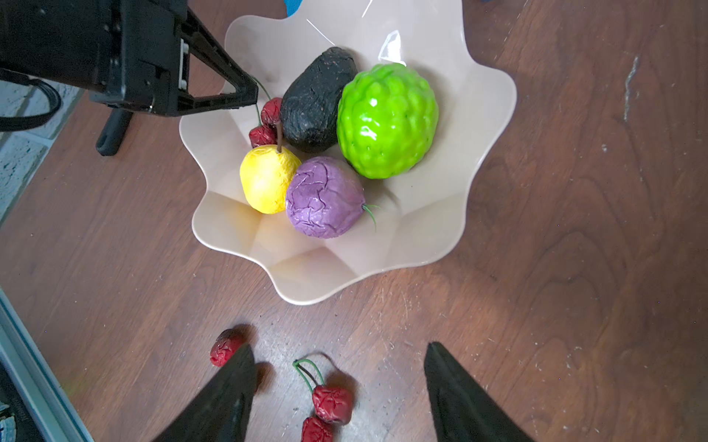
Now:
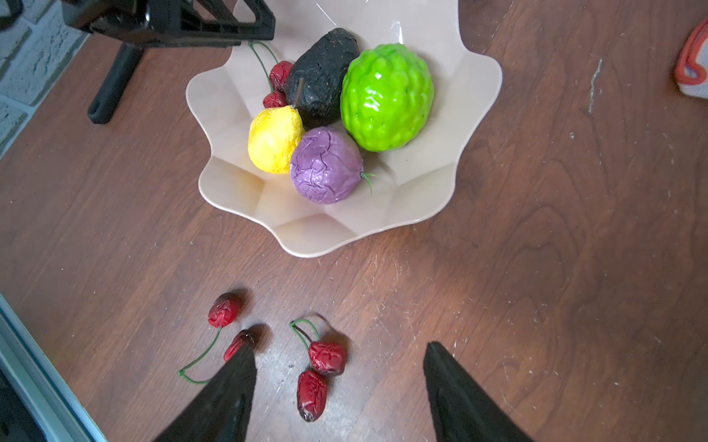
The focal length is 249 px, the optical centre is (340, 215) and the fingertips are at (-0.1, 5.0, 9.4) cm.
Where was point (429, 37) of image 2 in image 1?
[431, 49]
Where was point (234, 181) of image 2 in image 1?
[229, 218]
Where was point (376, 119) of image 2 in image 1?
[374, 148]
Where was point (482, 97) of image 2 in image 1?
[494, 115]
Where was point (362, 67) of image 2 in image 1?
[356, 93]
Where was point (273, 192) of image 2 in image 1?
[270, 228]
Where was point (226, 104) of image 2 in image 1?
[222, 131]
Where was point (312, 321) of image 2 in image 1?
[316, 361]
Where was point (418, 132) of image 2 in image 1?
[423, 156]
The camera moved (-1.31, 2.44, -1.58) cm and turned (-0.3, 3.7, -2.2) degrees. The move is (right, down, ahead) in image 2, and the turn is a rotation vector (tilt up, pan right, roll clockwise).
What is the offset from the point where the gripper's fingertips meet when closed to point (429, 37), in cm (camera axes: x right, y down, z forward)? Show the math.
In image 1: (431, 49)
Lens distortion: small
Corrected for the turn = (431, 49) rotated by (0.3, -3.7, 2.2) degrees = (420, 54)
Disparity in y = 54 − 37 = 17 px
Pixels from centre = 54 − 215 = -161 px
Depth = (focal length × move down − pixels from centre × move ahead) / disparity = (249 × 2.44 − (-161) × (-1.58)) / 17 = (607.56 − 254.38) / 17 = 353.18 / 17 = 20.8 cm
Right of the camera ≈ 7.4 cm
Down from the camera ≈ -14.0 cm
From the fingertips = (right, down, depth) − fingertips = (7.4, -14.0, 20.8) − (-0.1, 5.0, 9.4) = (7.5, -19.0, 11.4) cm
Would closing now pinch that exact spot? no
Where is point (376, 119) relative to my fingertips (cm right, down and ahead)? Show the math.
In image 1: (374, 148)
Lens distortion: small
Corrected for the turn = (374, 148) rotated by (0.3, -3.7, 2.2) degrees = (360, 148)
Disparity in y = 148 − 119 = 29 px
Pixels from centre = 148 − 215 = -67 px
Depth = (focal length × move down − pixels from centre × move ahead) / disparity = (249 × 2.44 − (-67) × (-1.58)) / 29 = (607.56 − 105.86) / 29 = 501.7 / 29 = 17.3 cm
Right of the camera ≈ 2.5 cm
Down from the camera ≈ -6.3 cm
From the fingertips = (right, down, depth) − fingertips = (2.5, -6.3, 17.3) − (-0.1, 5.0, 9.4) = (2.6, -11.3, 7.9) cm
Would closing now pinch that exact spot? no
